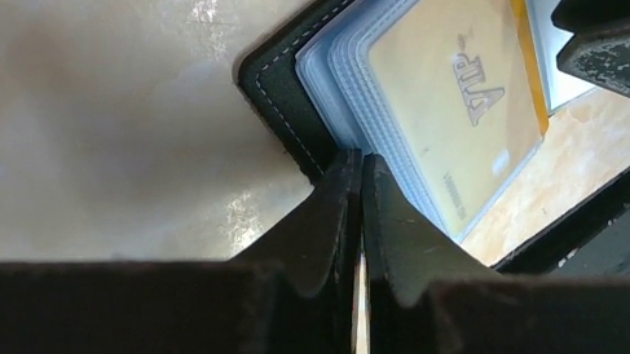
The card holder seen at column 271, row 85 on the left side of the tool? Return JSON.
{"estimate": true}
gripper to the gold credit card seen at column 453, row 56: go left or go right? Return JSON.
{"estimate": "right"}
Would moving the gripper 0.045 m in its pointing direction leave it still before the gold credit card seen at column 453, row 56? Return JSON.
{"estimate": false}
